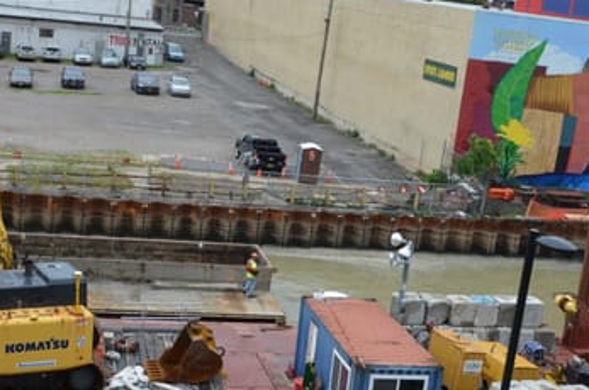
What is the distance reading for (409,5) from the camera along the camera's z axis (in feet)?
154

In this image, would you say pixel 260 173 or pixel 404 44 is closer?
pixel 260 173

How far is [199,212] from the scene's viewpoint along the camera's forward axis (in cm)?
3187

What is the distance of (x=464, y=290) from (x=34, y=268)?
16.7 metres

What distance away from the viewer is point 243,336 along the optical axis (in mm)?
20625

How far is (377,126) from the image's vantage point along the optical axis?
4914cm

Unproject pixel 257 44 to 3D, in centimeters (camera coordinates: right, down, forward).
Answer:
(-276, -1093, 7571)

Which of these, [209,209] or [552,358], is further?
[209,209]

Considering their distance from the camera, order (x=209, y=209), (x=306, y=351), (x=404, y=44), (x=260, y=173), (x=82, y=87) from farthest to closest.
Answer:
(x=82, y=87)
(x=404, y=44)
(x=260, y=173)
(x=209, y=209)
(x=306, y=351)

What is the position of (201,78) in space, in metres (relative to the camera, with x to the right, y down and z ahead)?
(-6.26, -7.75, 69.04)

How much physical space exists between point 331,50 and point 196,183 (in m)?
25.0

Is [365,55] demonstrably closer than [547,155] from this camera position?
No

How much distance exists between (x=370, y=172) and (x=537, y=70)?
24.7 ft

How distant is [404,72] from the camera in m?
46.4

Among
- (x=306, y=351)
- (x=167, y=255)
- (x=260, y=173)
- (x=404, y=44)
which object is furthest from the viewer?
(x=404, y=44)

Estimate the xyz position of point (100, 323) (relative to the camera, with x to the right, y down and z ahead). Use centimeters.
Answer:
(-388, 257, 2040)

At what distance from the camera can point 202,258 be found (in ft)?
86.1

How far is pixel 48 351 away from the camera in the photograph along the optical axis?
1545cm

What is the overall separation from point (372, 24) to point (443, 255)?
790 inches

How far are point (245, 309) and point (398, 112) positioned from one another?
969 inches

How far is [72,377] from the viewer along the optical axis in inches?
626

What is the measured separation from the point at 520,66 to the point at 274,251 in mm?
14337

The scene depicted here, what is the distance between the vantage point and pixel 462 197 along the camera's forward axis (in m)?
37.0
